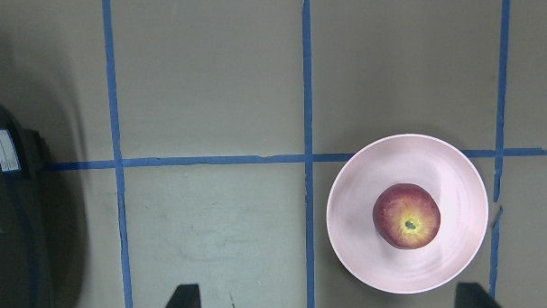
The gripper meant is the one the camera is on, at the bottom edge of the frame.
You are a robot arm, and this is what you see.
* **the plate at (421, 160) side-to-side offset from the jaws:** Right by 134 mm
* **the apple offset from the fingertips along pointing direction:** 304 mm
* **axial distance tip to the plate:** 371 mm
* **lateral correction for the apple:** Right by 103 mm
